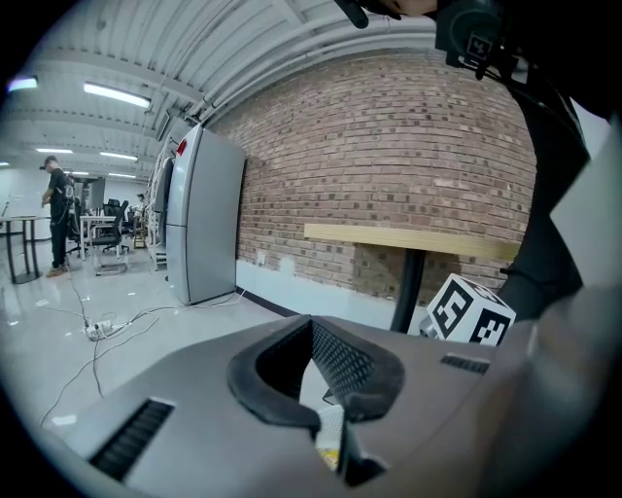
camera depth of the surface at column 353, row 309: 0.943m
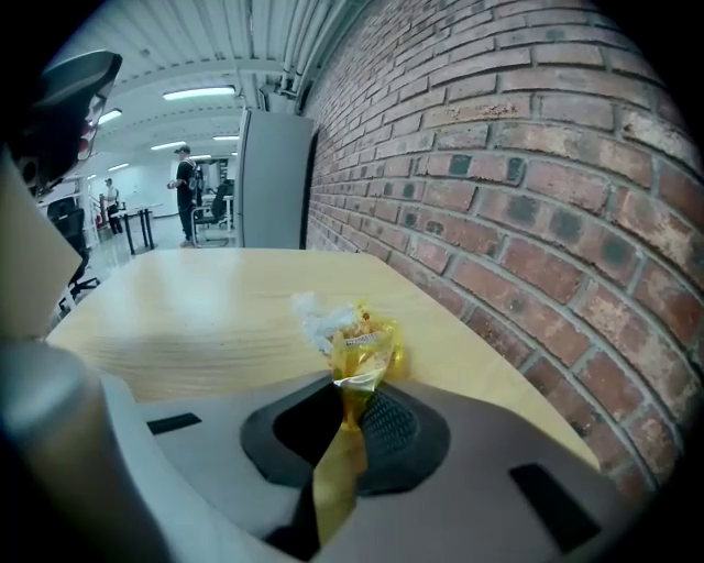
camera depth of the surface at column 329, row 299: 0.236m
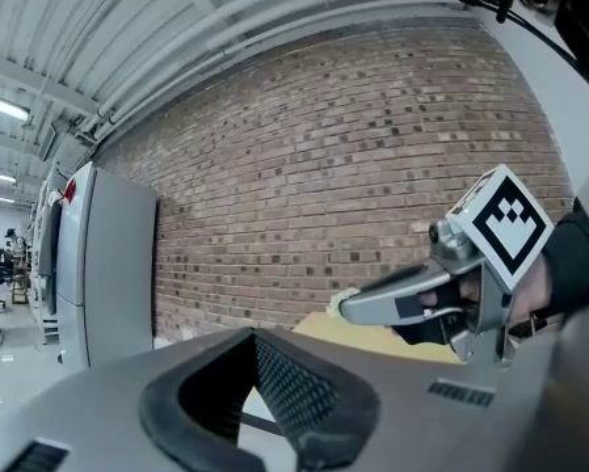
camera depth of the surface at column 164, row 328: 1.181m
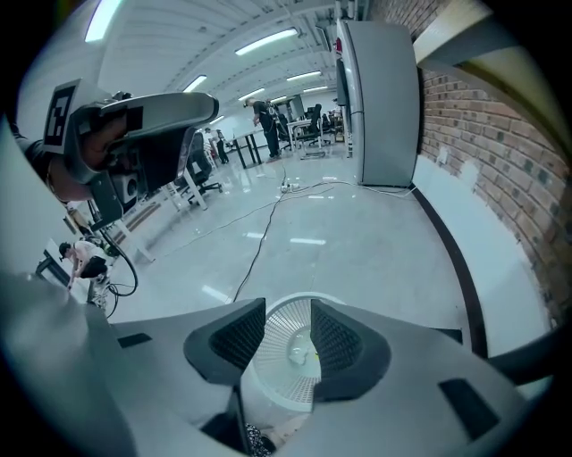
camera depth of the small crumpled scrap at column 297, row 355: 0.374m
